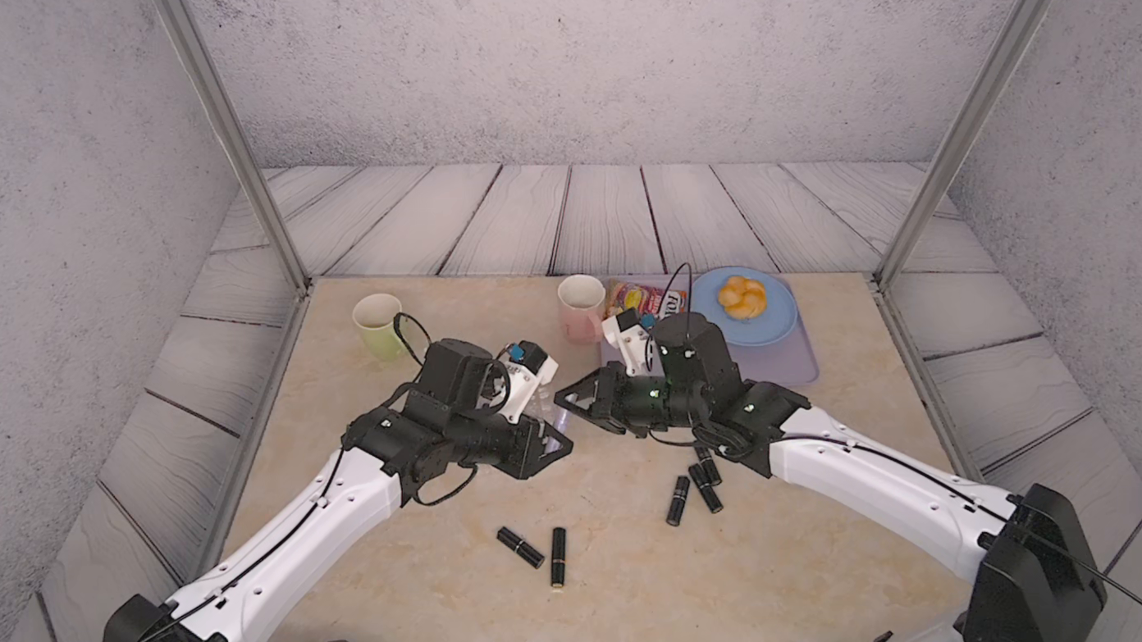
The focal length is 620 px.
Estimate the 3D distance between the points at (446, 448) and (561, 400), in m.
0.186
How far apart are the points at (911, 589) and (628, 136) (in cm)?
79.3
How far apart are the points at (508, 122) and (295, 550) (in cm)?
75.6
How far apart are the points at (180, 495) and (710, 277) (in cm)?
95.6
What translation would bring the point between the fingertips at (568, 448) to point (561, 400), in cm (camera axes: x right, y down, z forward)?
-0.8, -6.1, -1.8
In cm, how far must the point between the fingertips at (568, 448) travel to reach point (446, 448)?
20.6
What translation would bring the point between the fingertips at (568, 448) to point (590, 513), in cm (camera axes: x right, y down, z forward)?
3.5, 12.9, 16.3
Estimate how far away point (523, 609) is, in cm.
83.5
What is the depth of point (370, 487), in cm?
51.6
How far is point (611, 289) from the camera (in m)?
1.187
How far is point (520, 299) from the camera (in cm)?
121.5
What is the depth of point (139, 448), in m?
0.800
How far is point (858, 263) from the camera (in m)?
1.256
